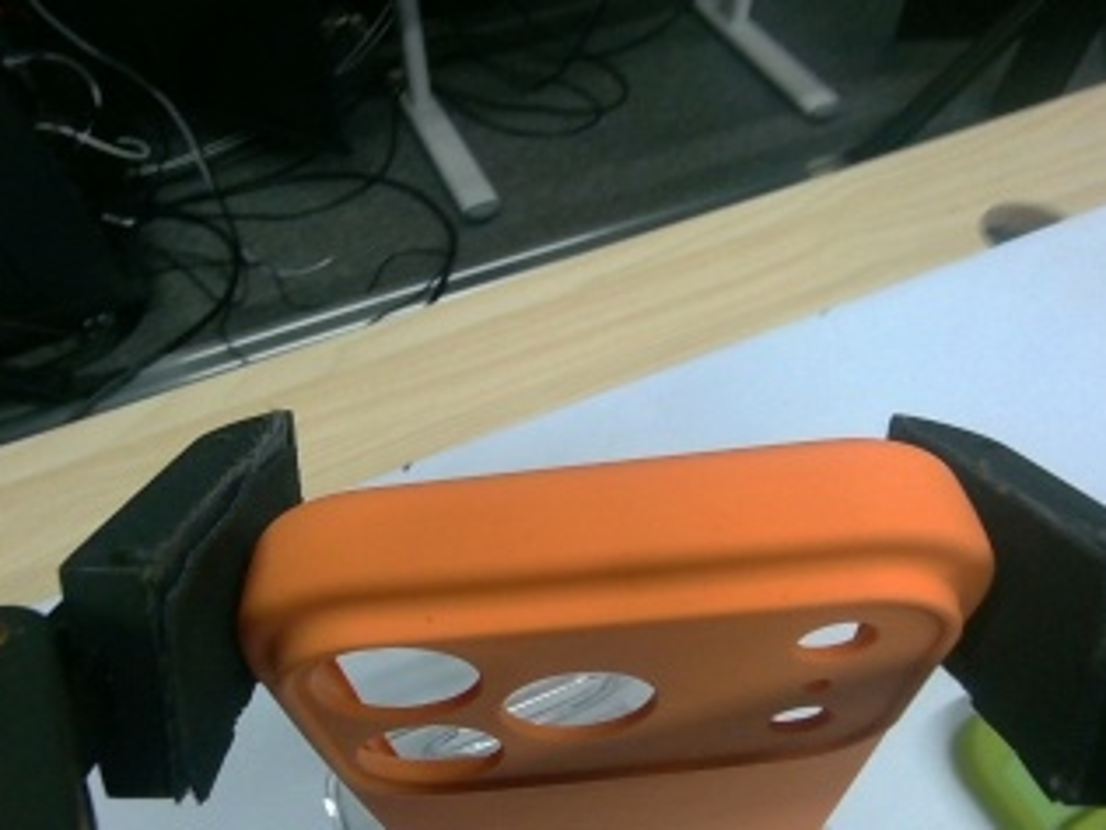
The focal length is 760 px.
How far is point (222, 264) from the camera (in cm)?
137.8
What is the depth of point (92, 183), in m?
1.27
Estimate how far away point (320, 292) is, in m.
1.34
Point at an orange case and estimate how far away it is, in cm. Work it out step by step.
Location: (761, 576)
Opposite edges: (268, 684), (961, 621)
Size in pixels = √((961 − 268)² + (684 − 621)²) = 696 px
Actual size ≈ 6.8 cm
Distance from the camera = focal length × actual size ÷ size in pixels = 760 × 6.8 ÷ 696 = 7.4 cm
